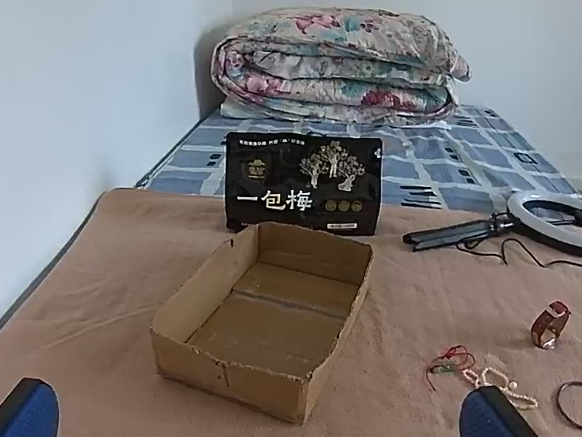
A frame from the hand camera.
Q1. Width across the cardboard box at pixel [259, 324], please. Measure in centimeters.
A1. 18.5 centimeters

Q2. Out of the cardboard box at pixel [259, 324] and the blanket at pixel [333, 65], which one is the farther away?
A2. The blanket

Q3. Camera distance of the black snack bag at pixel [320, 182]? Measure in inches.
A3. 28.1 inches

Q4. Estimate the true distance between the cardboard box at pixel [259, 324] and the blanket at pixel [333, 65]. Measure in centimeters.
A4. 98.1 centimeters

